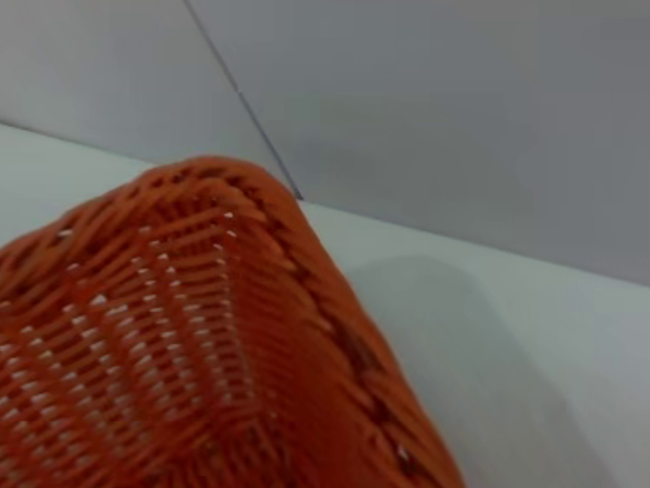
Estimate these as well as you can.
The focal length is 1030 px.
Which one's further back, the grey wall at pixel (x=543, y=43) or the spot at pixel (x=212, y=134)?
spot at pixel (x=212, y=134)

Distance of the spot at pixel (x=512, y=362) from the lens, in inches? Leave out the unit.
15.0

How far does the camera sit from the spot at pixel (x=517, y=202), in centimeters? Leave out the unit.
37.5

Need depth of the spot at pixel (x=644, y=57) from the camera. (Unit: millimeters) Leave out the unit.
287

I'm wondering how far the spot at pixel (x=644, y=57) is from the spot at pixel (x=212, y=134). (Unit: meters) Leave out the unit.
0.210

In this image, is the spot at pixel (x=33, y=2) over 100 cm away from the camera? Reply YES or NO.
NO

